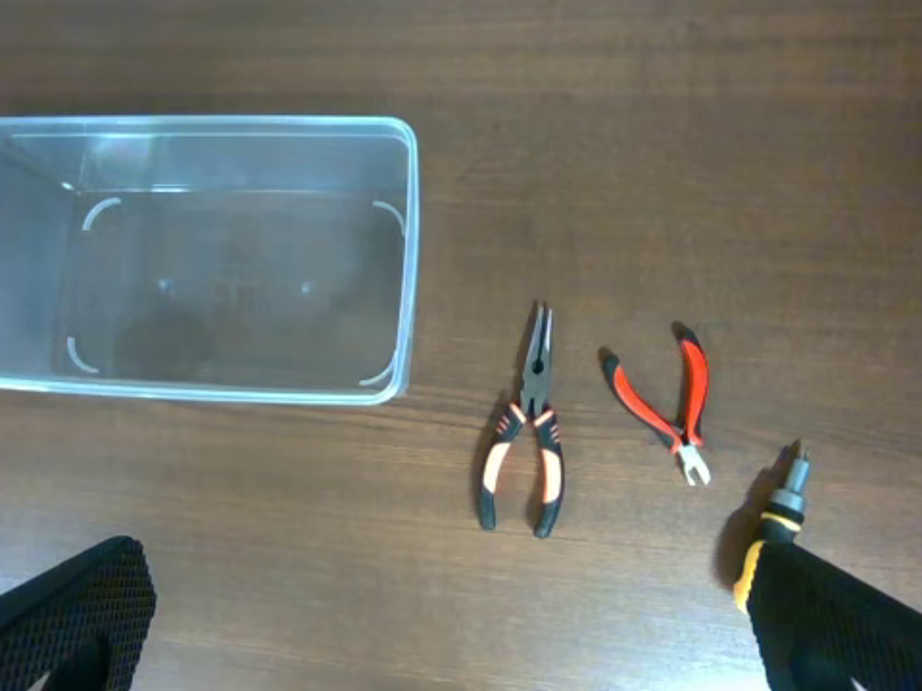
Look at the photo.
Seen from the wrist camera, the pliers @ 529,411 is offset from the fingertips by 5.7 cm to the right.
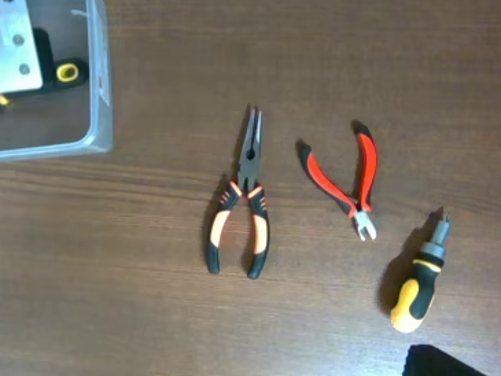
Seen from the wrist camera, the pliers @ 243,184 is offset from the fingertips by 5.4 cm to the right.
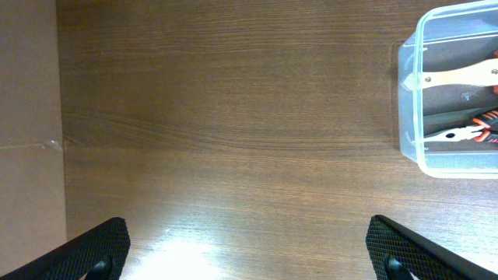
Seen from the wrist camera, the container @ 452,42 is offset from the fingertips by 28.3 cm to the right.
